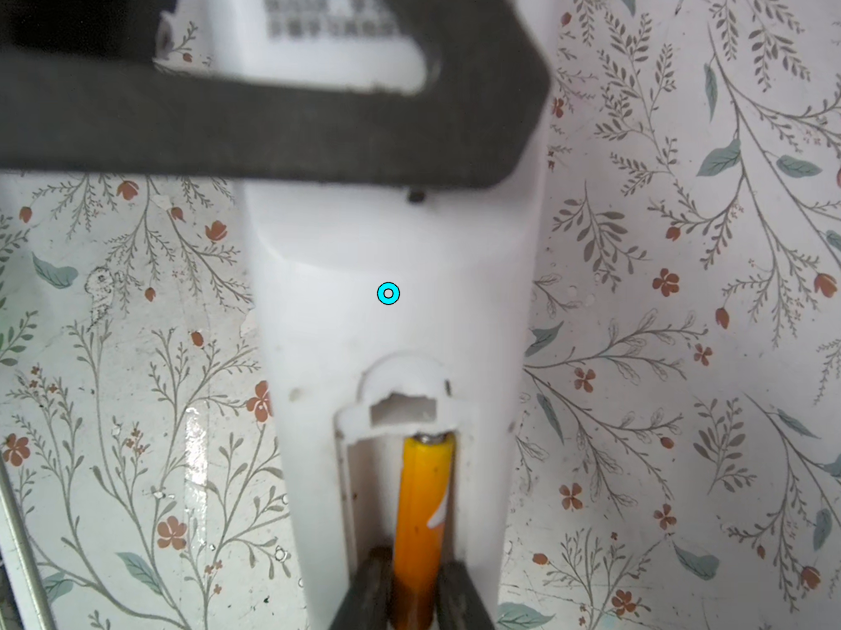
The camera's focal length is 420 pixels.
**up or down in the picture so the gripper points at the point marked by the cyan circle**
Up

